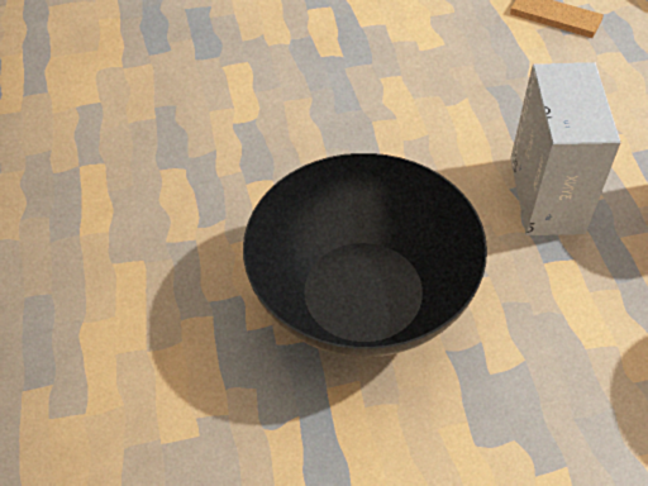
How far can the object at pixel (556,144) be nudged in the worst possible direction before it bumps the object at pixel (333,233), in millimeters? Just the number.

52

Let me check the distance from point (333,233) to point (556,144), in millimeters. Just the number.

165

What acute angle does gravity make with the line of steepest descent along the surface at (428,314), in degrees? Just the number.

45

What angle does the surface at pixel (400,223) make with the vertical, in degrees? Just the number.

42

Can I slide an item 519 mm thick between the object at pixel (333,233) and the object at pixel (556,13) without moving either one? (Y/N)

N

